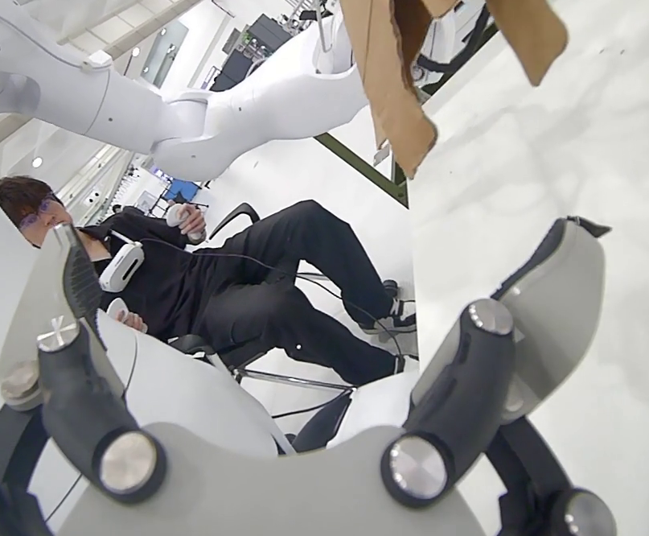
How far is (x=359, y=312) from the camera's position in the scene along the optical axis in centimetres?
114.8

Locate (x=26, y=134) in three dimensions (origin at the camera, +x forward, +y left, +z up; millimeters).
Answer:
(3659, 3279, 1417)

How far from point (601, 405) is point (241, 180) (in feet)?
13.321

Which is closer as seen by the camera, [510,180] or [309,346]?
[510,180]

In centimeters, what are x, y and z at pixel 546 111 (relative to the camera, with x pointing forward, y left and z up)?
(35.8, -20.9, 14.7)

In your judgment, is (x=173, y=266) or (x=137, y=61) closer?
(x=173, y=266)

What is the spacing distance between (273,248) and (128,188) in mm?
3962

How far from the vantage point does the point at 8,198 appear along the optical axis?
85.6 centimetres

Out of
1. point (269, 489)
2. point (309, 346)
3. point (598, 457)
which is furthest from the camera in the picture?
point (309, 346)

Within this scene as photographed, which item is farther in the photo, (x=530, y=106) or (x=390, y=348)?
(x=390, y=348)

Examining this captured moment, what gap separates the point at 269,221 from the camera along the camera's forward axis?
1.063 metres

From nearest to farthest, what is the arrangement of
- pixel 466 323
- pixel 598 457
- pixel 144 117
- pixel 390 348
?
pixel 466 323
pixel 598 457
pixel 144 117
pixel 390 348

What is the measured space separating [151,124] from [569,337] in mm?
471

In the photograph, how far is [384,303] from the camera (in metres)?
1.164

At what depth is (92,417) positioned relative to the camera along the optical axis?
6.7 cm

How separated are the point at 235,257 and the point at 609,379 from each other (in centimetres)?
93.8

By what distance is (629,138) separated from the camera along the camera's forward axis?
0.897 feet

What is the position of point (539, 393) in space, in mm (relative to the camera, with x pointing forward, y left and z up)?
(85, -43, -25)

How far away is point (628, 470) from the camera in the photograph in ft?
0.677

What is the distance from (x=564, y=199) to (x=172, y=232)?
105.1cm

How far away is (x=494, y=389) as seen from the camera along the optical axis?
0.073 meters

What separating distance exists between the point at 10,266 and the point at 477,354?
1.100ft

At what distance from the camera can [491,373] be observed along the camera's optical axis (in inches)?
2.93
